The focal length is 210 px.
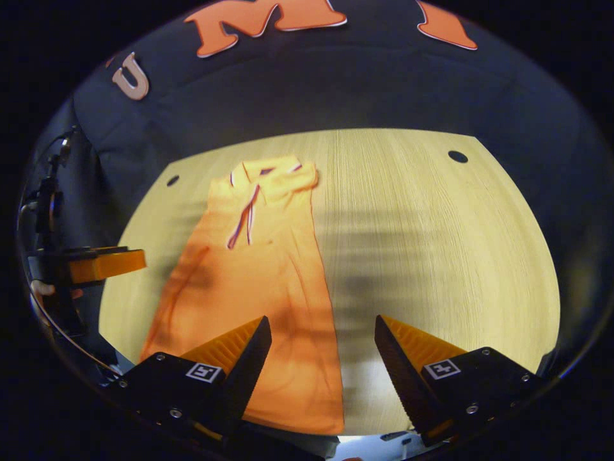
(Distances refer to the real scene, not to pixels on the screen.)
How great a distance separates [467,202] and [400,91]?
1.180 ft

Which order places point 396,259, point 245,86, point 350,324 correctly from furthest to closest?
1. point 245,86
2. point 396,259
3. point 350,324

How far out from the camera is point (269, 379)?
0.202 metres

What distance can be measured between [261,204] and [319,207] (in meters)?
0.110

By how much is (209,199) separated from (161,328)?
332 mm

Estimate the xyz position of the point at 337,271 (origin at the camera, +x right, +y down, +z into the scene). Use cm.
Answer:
(4.3, 6.5, 28.3)

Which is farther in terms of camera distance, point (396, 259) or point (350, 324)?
point (396, 259)

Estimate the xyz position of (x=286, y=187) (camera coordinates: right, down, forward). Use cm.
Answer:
(-3.9, -9.4, 38.5)

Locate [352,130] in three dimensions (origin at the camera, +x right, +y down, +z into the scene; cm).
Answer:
(12.9, -33.6, 53.0)

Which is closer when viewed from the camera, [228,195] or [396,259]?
[396,259]

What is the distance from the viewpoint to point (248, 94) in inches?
16.70

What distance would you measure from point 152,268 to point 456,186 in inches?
26.89

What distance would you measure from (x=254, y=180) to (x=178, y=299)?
0.322m

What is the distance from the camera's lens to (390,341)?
0.329 feet

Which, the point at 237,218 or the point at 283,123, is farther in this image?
the point at 283,123

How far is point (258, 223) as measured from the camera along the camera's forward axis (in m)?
0.359

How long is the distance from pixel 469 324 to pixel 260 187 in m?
0.459

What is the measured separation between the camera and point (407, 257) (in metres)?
0.272

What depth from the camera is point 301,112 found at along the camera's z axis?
0.488 meters

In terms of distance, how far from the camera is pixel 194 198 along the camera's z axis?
46.8 cm

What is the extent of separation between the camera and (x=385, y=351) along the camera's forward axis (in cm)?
10.7

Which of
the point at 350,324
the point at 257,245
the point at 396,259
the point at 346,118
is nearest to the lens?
the point at 350,324

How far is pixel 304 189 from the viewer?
1.259 ft
